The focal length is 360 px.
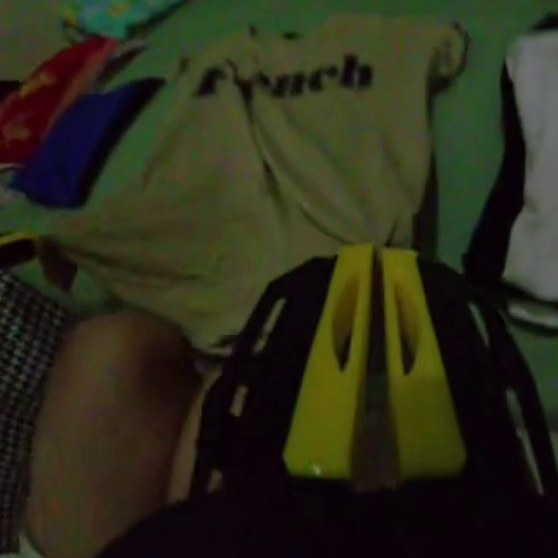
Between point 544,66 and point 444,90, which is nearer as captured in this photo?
point 544,66

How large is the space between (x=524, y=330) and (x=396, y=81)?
0.487 m

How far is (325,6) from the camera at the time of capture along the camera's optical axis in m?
0.828

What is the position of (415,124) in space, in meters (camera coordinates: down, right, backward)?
(-0.243, 0.202, -0.497)

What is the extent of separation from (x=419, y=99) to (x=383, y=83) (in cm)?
9.0

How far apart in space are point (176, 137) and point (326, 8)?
57.5 centimetres

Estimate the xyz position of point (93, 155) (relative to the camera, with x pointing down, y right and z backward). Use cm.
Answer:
(-26.4, -43.3, -75.2)

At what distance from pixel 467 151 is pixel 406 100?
0.489 feet

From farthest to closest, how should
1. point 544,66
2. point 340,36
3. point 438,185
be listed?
point 340,36 > point 438,185 > point 544,66

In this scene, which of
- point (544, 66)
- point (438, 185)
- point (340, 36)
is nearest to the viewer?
point (544, 66)

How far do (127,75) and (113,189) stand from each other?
56.2cm

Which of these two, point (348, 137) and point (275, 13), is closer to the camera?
point (348, 137)

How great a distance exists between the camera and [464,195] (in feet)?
1.406

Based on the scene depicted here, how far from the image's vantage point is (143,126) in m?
0.775

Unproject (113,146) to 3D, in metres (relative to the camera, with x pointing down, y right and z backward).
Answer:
(-0.292, -0.398, -0.779)

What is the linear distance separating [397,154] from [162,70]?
2.615 feet

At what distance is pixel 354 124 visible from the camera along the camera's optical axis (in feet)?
1.783

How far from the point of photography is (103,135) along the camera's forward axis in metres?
0.762

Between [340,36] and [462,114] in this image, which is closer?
[462,114]

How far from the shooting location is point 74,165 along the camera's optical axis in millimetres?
764

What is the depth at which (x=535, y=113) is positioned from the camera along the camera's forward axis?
28.0 cm

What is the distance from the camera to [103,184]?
29.08 inches

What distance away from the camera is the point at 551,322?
0.934 ft
